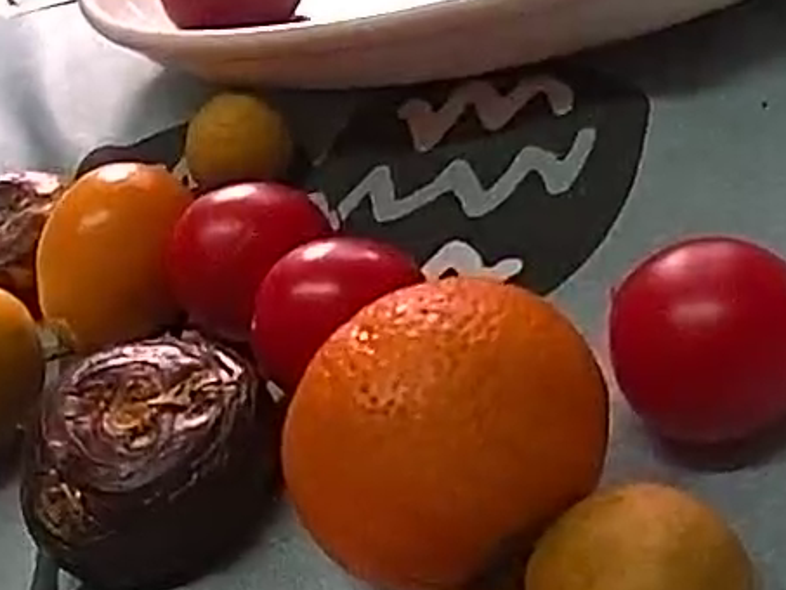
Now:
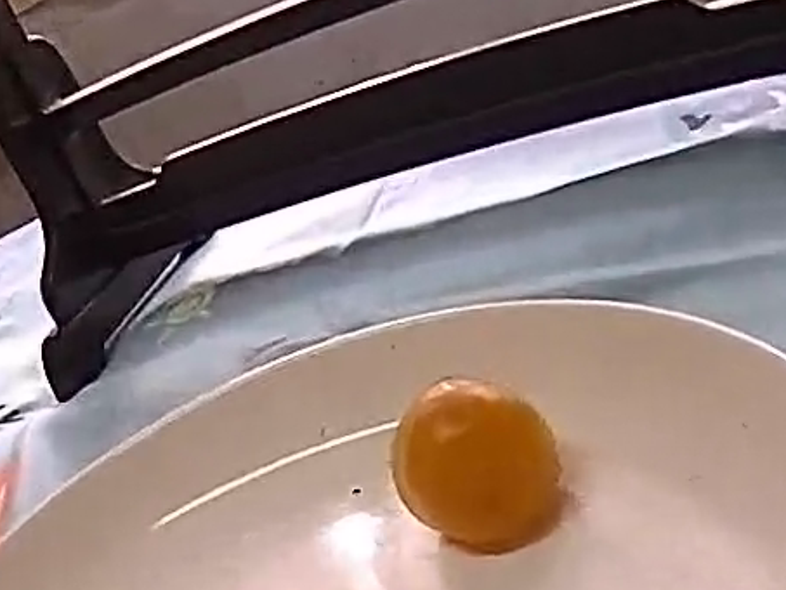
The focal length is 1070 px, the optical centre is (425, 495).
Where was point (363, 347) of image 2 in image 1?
out of view
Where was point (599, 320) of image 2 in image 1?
out of view
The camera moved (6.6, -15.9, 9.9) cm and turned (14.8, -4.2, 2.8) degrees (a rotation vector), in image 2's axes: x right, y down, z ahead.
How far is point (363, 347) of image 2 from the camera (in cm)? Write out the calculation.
Match in image 1: out of view, so can't triangulate
Depth ≈ 30.2 cm
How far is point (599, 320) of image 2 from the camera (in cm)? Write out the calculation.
Match in image 1: out of view, so can't triangulate
Depth ≈ 26.4 cm
